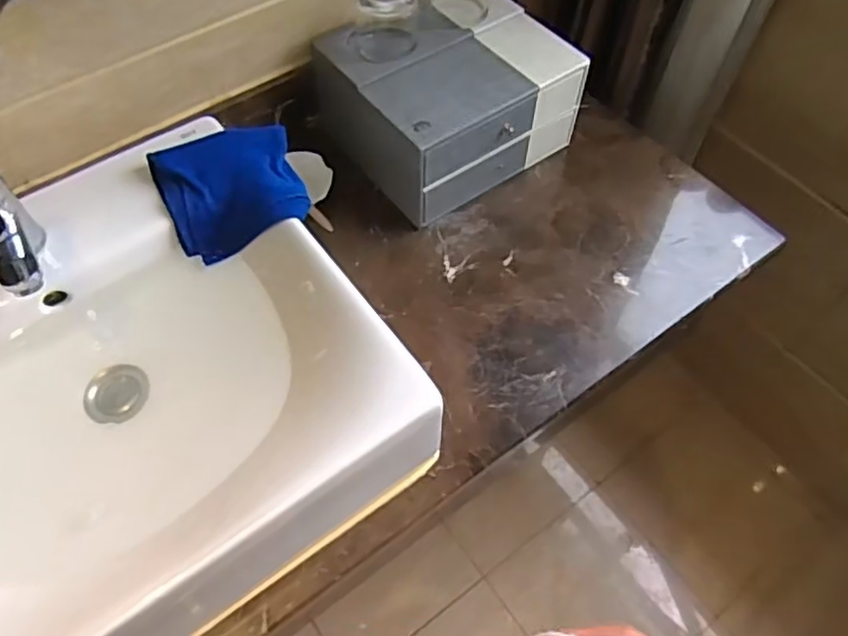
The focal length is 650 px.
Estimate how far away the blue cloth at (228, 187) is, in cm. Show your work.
Edges: (174, 228), (302, 181)
Actual size: about 14.1 cm
Size in the image = sqrt((302 - 174)^2 + (228 - 181)^2) = 136 px
Distance = focal length * actual size / size in the image = 650 * 14.1 / 136 = 67.4 cm
